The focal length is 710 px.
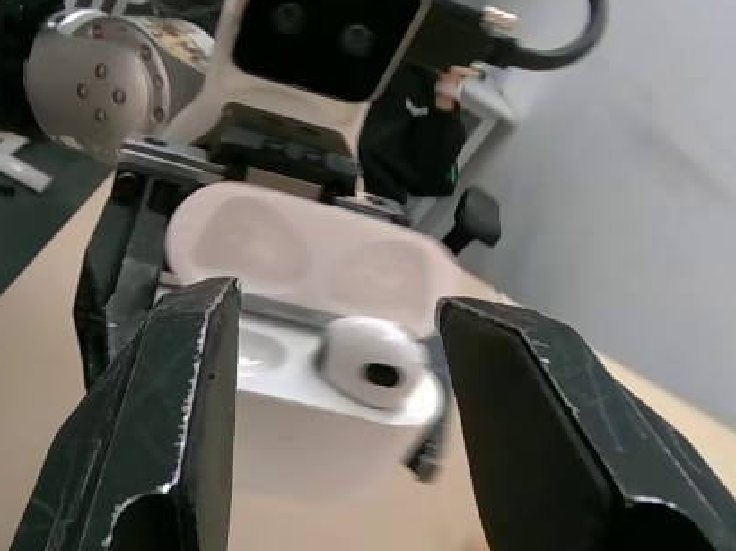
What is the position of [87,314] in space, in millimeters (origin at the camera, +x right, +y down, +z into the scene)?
(-53, 7, 130)

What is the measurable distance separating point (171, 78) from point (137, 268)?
0.15m

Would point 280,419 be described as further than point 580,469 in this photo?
Yes

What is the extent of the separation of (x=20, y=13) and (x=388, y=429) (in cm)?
25.5

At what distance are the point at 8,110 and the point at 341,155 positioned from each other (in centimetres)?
19.4

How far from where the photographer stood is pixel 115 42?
261 mm

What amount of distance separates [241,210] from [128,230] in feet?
0.12

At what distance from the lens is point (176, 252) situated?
121 mm

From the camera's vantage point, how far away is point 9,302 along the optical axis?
1.116 feet

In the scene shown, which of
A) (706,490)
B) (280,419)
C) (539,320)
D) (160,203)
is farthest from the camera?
(160,203)

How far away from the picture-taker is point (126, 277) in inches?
5.20

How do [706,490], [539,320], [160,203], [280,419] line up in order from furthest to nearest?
[160,203]
[280,419]
[539,320]
[706,490]

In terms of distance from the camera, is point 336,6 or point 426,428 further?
point 336,6

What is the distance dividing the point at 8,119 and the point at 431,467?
0.26 metres

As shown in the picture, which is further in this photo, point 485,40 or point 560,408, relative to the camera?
point 485,40

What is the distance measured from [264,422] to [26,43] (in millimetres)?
234

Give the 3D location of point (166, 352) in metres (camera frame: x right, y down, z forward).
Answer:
(-0.021, 0.008, 0.072)

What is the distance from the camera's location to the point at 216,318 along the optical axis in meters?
0.09

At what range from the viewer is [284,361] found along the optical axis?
0.12 metres

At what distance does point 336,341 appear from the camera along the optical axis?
4.61 inches

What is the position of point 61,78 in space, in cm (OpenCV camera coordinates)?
(-12.2, -7.9, 27.1)

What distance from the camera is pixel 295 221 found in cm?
12.1

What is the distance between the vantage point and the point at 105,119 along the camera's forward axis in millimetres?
273
